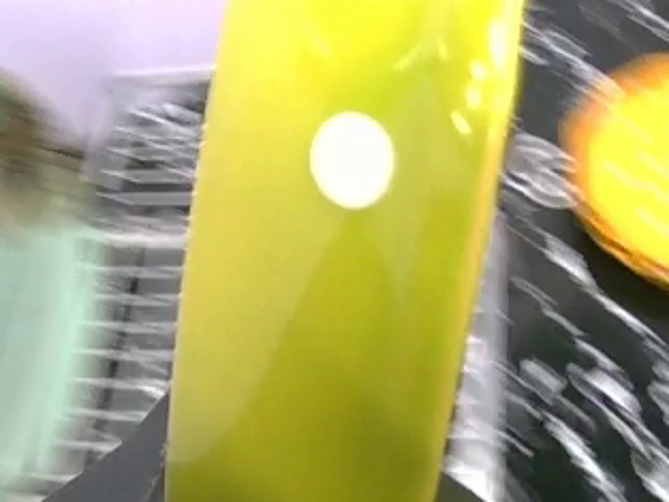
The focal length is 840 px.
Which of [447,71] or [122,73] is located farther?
[122,73]

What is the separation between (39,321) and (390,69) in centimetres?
36.5

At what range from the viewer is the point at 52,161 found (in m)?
0.41

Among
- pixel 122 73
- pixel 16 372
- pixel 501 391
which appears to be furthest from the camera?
pixel 122 73

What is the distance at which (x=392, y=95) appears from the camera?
0.211ft

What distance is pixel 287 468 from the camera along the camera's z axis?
2.81 inches

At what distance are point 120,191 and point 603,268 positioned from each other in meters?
0.41

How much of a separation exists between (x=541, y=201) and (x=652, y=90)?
0.13 meters

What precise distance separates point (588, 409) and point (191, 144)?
41.4 cm

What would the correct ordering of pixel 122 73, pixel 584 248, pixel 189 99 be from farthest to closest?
pixel 189 99
pixel 122 73
pixel 584 248

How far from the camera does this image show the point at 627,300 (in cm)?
62.5

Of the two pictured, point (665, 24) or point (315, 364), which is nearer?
point (315, 364)

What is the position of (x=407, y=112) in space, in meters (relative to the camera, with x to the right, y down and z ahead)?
(0.005, -0.011, 0.064)

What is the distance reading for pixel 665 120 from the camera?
674 mm

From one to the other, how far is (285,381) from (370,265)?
1.2 cm

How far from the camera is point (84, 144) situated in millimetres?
780

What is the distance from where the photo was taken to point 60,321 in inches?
16.17

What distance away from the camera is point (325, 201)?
66mm

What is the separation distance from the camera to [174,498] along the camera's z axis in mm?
77

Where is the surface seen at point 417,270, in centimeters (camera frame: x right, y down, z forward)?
(0.6, 0.2, 6.6)

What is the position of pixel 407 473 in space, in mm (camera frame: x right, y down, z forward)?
(6, 19, 71)

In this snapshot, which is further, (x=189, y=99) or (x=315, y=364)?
(x=189, y=99)
